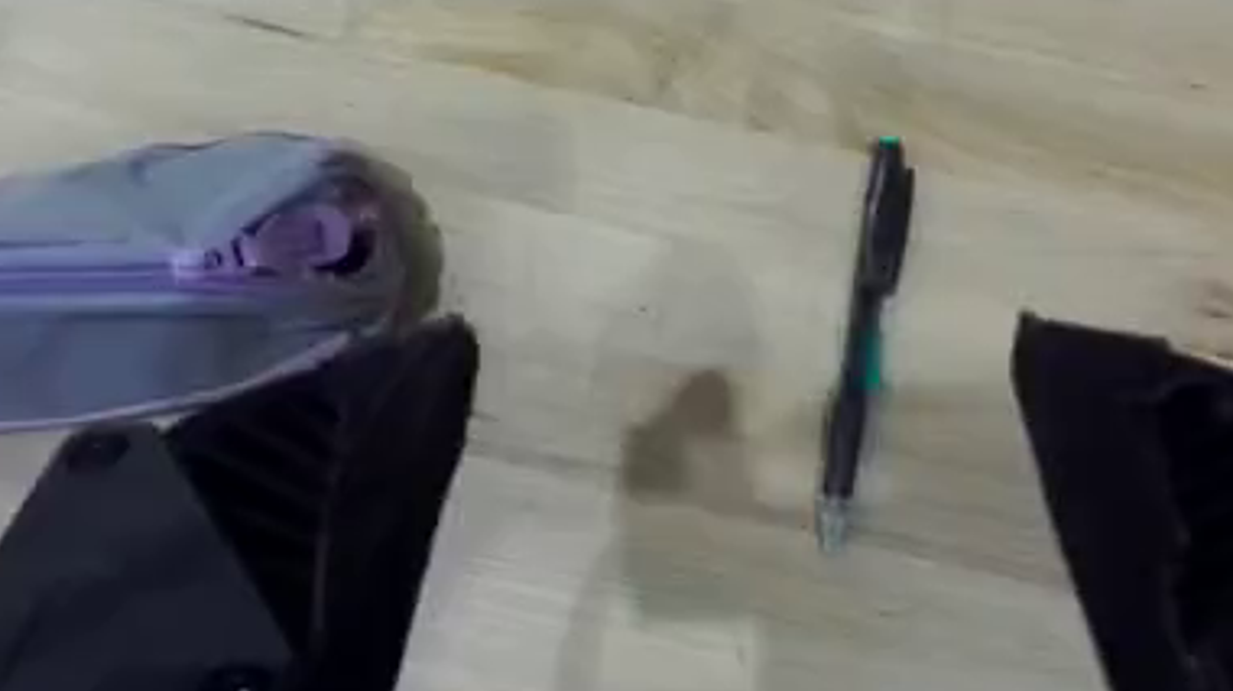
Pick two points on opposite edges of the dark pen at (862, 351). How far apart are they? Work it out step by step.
Physical size ≈ 14.6 cm
Endpoints: (829, 547), (898, 141)
Size in pixels = √((898 - 829)² + (547 - 141)²) = 412 px
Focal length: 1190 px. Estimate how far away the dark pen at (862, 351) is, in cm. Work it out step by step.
Distance = focal length · physical size / size in pixels = 1190 · 14.6 / 412 = 42.2 cm
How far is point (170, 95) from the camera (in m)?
0.439
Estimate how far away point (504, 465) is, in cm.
41.8
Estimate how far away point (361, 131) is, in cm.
43.7
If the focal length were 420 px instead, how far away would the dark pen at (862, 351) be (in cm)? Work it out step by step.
Distance = focal length · physical size / size in pixels = 420 · 14.6 / 412 = 14.9 cm
